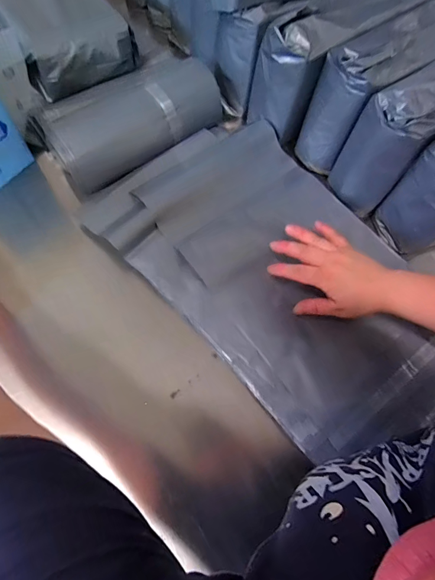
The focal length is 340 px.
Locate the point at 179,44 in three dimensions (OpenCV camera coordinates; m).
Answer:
(-0.079, -0.511, 0.707)

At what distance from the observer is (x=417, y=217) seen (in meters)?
0.48

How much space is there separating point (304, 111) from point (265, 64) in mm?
94

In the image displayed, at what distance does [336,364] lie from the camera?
44.6cm

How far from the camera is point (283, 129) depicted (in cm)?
57.0

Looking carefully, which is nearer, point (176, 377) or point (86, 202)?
point (176, 377)

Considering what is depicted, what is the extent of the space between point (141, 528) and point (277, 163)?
538 mm

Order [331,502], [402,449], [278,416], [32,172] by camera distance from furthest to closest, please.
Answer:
[32,172] > [278,416] > [402,449] > [331,502]

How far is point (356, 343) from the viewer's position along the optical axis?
462 millimetres

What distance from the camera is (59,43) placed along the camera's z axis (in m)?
0.53

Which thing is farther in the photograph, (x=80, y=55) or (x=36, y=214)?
(x=36, y=214)

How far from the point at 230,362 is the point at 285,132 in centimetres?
39.7

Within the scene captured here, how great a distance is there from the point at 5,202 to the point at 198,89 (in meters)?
0.37

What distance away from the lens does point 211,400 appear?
1.430 ft

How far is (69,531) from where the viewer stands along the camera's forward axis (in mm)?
164

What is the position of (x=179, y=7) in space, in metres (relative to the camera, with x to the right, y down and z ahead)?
(-0.071, -0.534, 0.644)

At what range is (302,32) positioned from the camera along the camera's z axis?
45.5 cm

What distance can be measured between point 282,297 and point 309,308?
0.180ft

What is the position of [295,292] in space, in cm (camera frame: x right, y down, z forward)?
(10.8, 0.4, 47.3)

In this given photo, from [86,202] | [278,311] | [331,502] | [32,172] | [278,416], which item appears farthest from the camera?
[32,172]

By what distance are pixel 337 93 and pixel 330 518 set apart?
49.7cm

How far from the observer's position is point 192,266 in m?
0.47

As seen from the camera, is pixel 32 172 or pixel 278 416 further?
pixel 32 172
